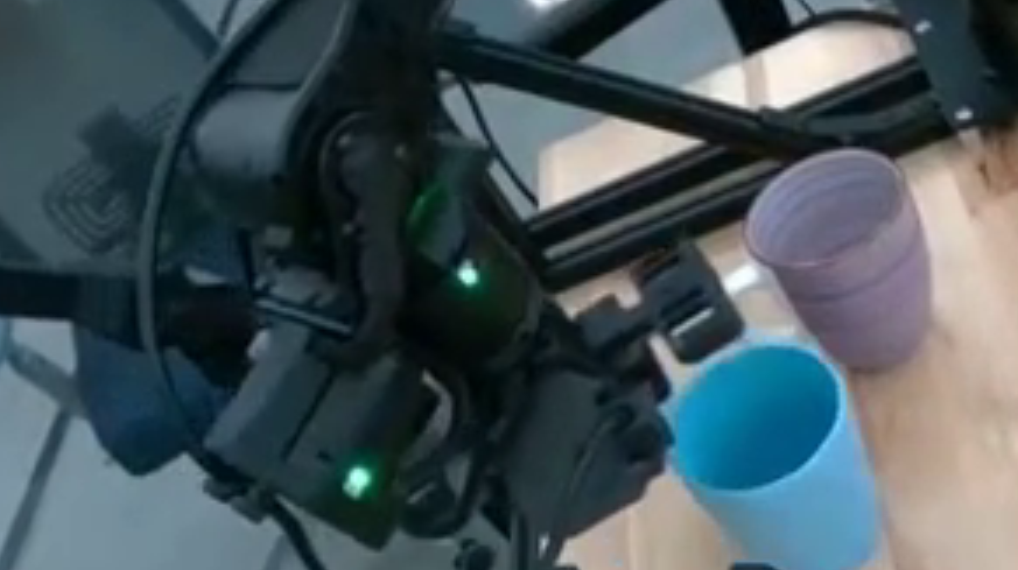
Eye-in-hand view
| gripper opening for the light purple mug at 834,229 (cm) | 8 |
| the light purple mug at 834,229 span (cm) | 12 |
